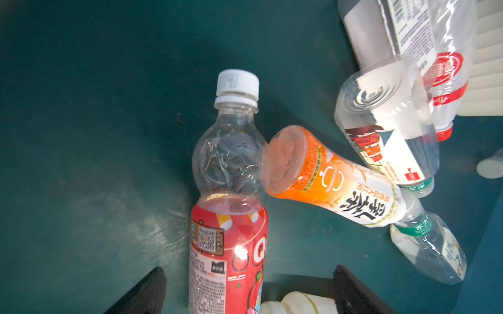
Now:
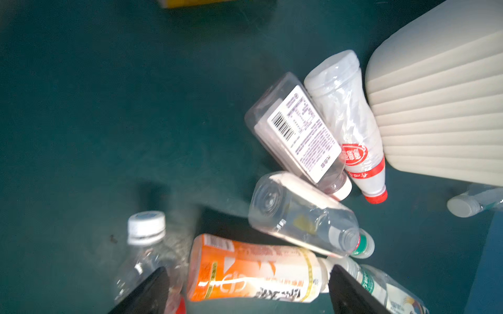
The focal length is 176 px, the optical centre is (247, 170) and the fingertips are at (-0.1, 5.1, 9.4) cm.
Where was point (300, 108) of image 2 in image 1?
out of view
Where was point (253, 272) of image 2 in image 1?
[348, 173]
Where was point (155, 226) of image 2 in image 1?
[252, 84]
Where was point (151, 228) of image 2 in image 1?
[248, 84]
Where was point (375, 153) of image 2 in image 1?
[460, 75]
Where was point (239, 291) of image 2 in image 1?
[335, 190]
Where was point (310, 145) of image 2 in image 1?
[413, 40]
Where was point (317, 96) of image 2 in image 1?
out of view
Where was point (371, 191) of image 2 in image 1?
[441, 124]
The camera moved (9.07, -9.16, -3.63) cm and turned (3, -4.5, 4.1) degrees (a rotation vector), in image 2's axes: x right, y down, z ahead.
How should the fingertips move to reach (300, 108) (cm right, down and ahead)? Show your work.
Same point in image 1: out of view, so can't triangulate
Depth: about 18.7 cm
Right of the camera: about 5.6 cm
Down from the camera: about -6.3 cm
Offset = (right, down, depth) - fingertips = (5.6, -6.3, 18.7) - (-0.1, 5.1, 9.4) = (5.7, -11.4, 9.3) cm
Between the fingers? no
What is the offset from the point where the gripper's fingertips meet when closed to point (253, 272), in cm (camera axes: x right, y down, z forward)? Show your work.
Same point in image 1: (348, 173)
Lens distortion: small
Without the rotation = (348, 173) rotated by (-3, 4.5, -4.1) degrees = (368, 174)
Disparity in x = 368 - 253 = 115 px
Pixels from centre = 368 - 247 = 121 px
Depth = (focal length * move right - pixels from centre * move ahead) / disparity = (176 * 9.07 - 121 * (-3.63)) / 115 = (1596.32 - (-439.23)) / 115 = 2035.55 / 115 = 17.7 cm
Right of the camera: about 0.6 cm
Down from the camera: about 9.5 cm
Offset = (right, down, depth) - fingertips = (0.6, 9.5, 17.7) - (-0.1, 5.1, 9.4) = (0.7, 4.4, 8.3) cm
Between the fingers? no
